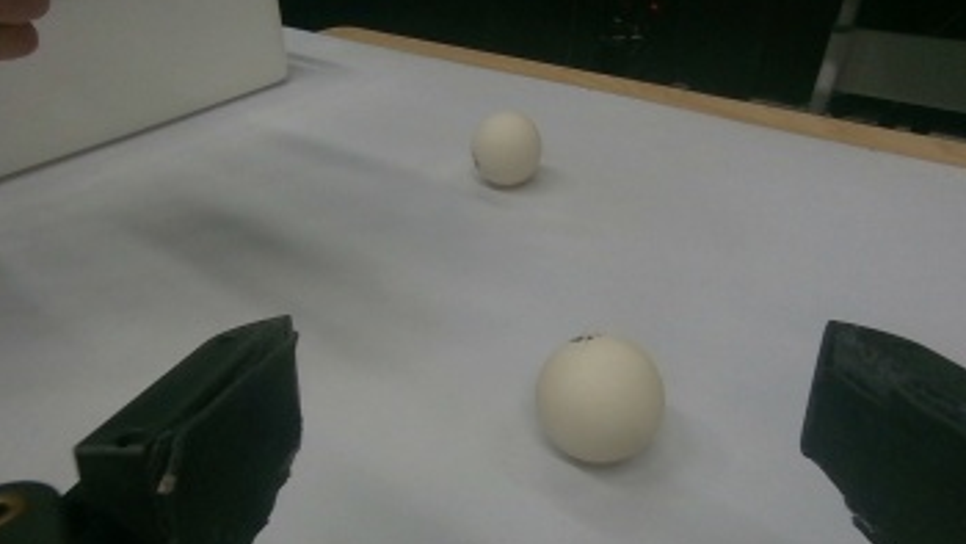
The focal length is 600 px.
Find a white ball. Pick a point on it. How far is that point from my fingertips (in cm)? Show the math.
Where the fingertips would meet: pixel (537, 351), depth ≈ 11.2 cm
White ball: pixel (600, 385), depth ≈ 17.1 cm
Ahead = object depth - fingertip depth = 17.1 - 11.2 = 5.9 cm
Right of the fingertips ≈ 2.2 cm
Down from the fingertips ≈ 1.3 cm
Total distance = sqrt(ahead^2 + right^2 + down^2) = sqrt(5.9^2 + 2.2^2 + 1.3^2) = 6.4 cm
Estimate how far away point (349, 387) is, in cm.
22.5
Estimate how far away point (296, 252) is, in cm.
29.7
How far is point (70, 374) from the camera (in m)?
0.235
